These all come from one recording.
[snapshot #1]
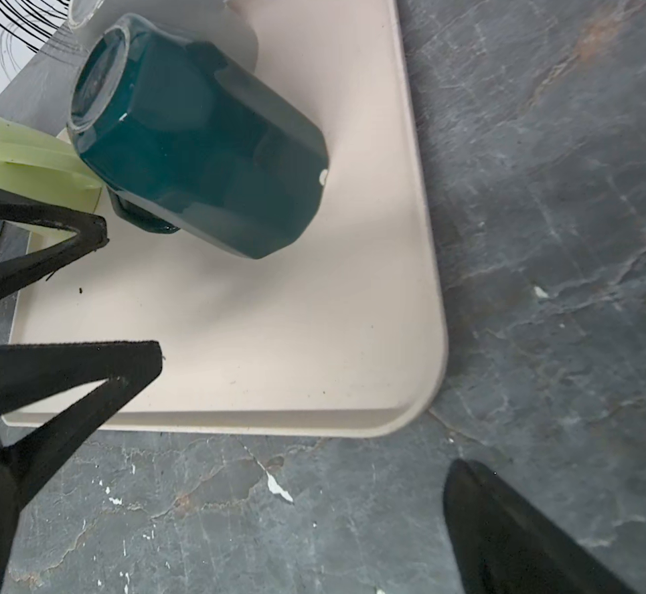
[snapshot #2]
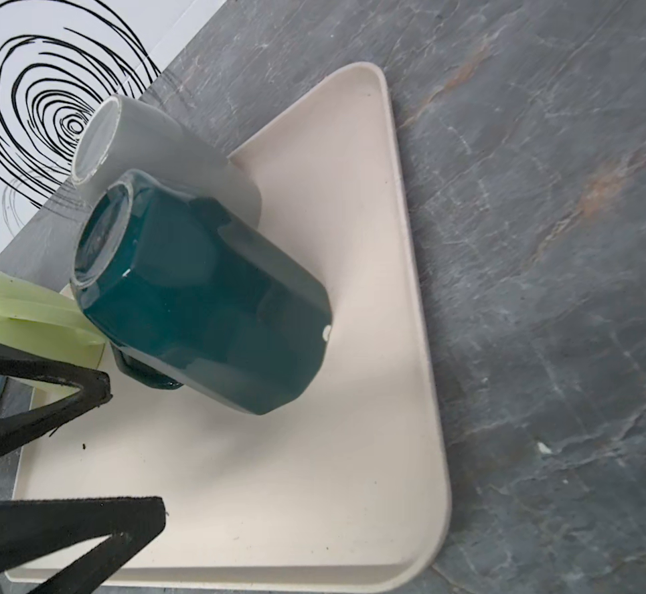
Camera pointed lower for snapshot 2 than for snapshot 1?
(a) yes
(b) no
(b)
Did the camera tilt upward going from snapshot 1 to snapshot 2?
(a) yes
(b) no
(a)
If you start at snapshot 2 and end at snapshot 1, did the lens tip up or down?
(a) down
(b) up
(a)
